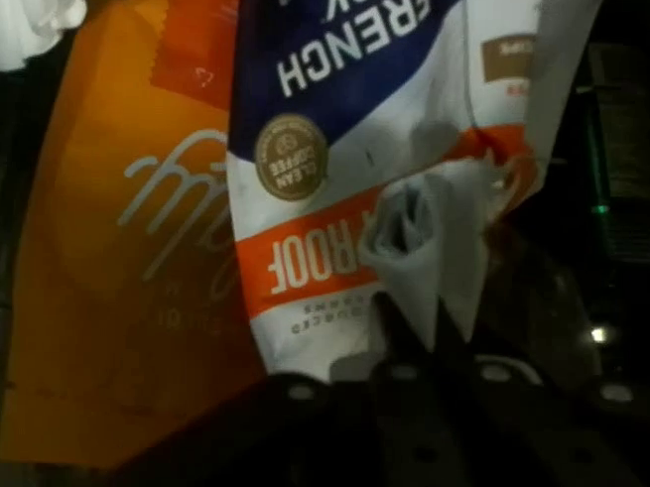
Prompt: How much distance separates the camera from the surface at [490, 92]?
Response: 15.6 cm.

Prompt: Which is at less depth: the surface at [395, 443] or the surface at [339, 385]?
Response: The surface at [395, 443].

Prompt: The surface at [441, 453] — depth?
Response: 9.8 cm.

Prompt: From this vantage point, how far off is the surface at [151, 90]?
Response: 22.3 cm.

